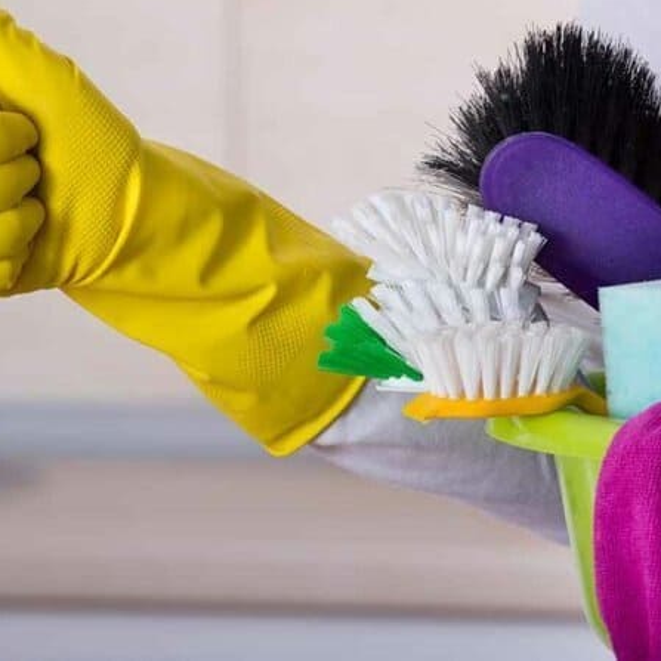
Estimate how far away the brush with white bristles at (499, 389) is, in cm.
140.0
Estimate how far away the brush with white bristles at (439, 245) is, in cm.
146.9
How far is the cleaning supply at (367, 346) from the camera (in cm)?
147.0
